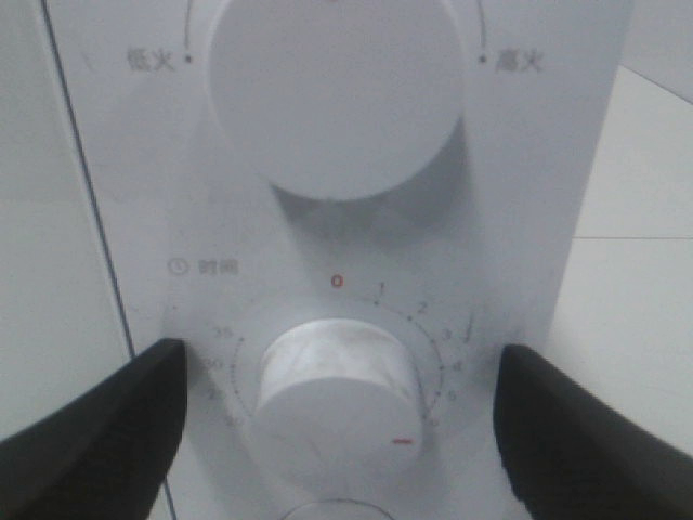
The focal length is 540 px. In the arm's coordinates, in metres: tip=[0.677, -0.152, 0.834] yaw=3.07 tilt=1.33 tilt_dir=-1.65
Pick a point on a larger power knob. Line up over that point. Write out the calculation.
Larger power knob: pixel (335, 92)
Where the gripper would land: (347, 381)
Gap right in the picture ≈ -0.005 m
Gap up in the picture ≈ -0.005 m (measured parallel to the ground, though from here the point appears above the landing spot)
Picture right, in the arm's axes = (cos(yaw), sin(yaw)) = (cos(3.07), sin(3.07)) = (-0.997, 0.072)
Picture up, in the arm's axes = (-sin(yaw), cos(yaw)) = (-0.072, -0.997)
Move = gap right × picture right + gap up × picture up = -0.005 × (-0.997, 0.072) + (-0.005) × (-0.072, -0.997) = (0.005, 0.005) m
Target = tip + move = (0.677, -0.152) + (0.005, 0.005) = (0.682, -0.147) m
Distance to move = √(0.005² + 0.005²) = 0.007 m
Lined up before moving (within 0.02 m)? 0.007 < 0.02, so yes
